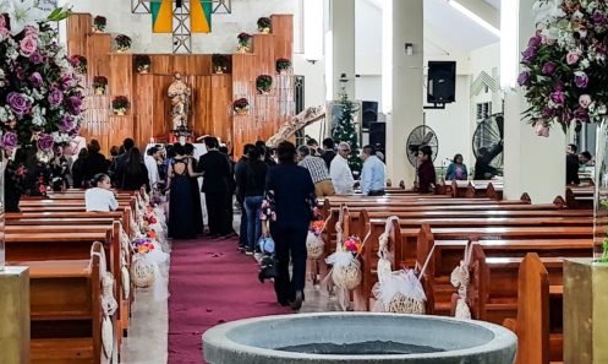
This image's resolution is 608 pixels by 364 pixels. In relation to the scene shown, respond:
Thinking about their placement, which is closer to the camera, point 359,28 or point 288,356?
point 288,356

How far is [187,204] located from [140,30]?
12075 millimetres

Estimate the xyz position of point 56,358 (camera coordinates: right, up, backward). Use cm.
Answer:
(-104, -75, -522)

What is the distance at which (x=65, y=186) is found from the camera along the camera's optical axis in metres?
16.1

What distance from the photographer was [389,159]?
1617 cm

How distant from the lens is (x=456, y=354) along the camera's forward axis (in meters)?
2.50

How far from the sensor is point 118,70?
88.1 ft

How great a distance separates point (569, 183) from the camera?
1460 centimetres

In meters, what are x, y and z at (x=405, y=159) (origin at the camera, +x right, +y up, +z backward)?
(1.32, 0.29, -15.77)

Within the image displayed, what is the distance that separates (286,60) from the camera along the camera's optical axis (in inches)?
1060

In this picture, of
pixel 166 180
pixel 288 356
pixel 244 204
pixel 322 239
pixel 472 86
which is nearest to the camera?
pixel 288 356

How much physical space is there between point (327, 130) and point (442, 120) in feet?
19.6

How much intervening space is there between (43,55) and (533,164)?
6561 mm

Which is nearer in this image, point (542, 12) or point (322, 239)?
point (542, 12)

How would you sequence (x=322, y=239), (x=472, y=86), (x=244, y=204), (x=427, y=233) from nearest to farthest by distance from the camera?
(x=427, y=233) → (x=322, y=239) → (x=244, y=204) → (x=472, y=86)

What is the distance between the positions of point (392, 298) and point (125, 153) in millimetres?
10084

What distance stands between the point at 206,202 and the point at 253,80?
36.4 ft

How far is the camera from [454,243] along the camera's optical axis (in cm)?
615

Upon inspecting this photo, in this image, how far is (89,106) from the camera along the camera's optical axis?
88.4 feet

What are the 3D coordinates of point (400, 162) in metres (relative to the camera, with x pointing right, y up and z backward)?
(1.27, 0.26, -15.86)

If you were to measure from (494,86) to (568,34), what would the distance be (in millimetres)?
16828

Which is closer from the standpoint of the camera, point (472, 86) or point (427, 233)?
point (427, 233)

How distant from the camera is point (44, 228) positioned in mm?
7550
